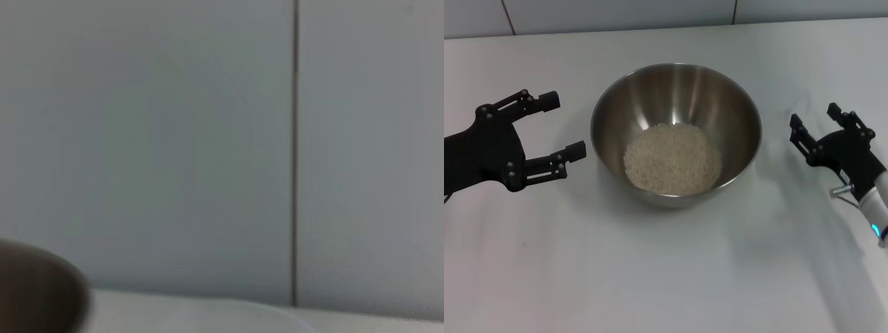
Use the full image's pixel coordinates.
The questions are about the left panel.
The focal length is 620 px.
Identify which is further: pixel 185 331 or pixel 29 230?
pixel 29 230

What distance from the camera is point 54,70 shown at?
49.2 cm

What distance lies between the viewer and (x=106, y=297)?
50.3 centimetres

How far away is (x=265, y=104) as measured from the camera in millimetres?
456

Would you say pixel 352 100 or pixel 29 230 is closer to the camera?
pixel 352 100

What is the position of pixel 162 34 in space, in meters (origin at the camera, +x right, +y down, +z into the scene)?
(-0.045, -0.099, 0.466)

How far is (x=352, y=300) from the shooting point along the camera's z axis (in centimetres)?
47.5

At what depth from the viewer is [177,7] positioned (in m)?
0.459

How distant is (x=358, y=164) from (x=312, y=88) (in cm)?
6.5

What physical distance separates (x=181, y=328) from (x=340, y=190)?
0.152 m

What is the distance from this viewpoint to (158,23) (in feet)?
1.525

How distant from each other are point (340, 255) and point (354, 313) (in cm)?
5.0

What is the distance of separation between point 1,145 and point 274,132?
22.6 centimetres

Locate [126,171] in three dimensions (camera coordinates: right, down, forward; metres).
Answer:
(-0.075, 0.004, 0.491)

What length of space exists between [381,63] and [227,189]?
146 millimetres

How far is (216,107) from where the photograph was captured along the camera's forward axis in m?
0.464

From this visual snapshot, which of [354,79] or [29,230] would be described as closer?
[354,79]

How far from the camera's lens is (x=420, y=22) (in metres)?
0.421

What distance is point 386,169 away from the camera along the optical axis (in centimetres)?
44.7

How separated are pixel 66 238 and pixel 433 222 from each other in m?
0.287

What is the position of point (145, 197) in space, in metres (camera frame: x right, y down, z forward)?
(-0.060, 0.024, 0.491)
